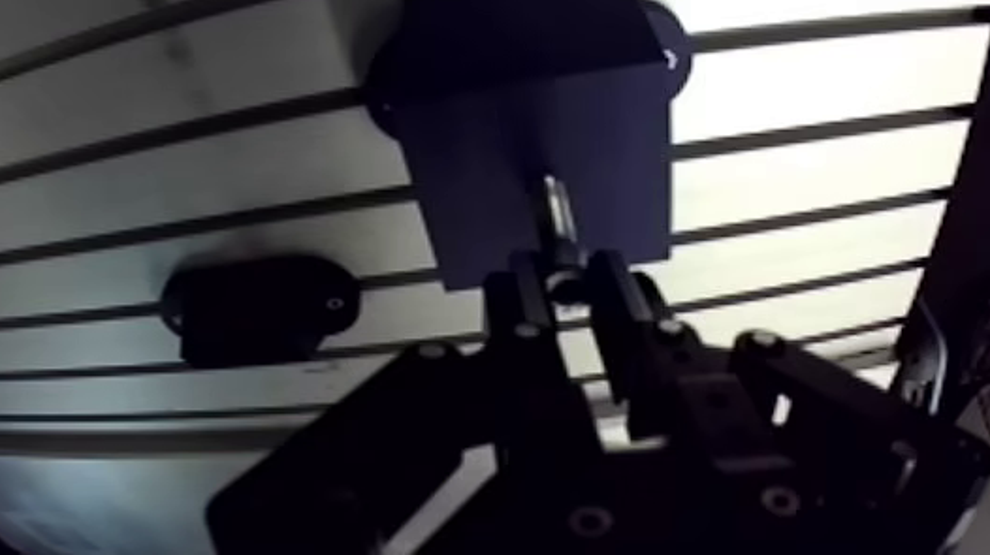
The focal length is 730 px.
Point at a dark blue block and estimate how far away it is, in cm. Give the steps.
Location: (520, 74)
Opposite edges: (399, 145), (670, 104)
Apparent span = √((670 - 399)² + (145 - 104)²) = 274 px
Real span ≈ 7.4 cm
Distance from the camera = focal length × real span / apparent span = 730 × 7.4 / 274 = 19.7 cm
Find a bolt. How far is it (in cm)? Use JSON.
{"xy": [554, 209], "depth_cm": 19.1}
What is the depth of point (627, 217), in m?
0.211
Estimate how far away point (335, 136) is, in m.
0.281
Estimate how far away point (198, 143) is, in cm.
28.4
